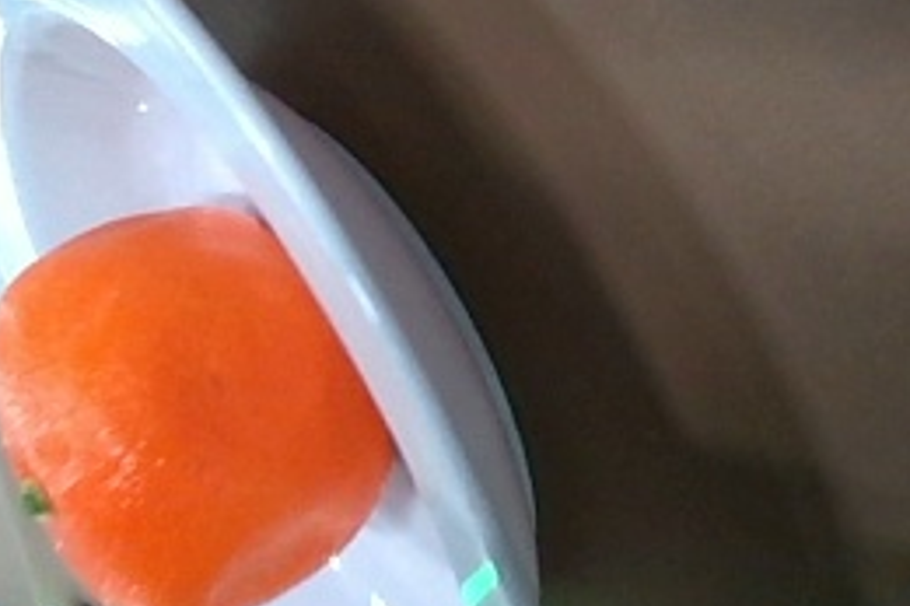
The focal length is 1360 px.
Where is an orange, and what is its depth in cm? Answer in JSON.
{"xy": [197, 436], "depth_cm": 20.8}
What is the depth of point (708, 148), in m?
0.159
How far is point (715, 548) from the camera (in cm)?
19.6
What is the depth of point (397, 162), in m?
0.220
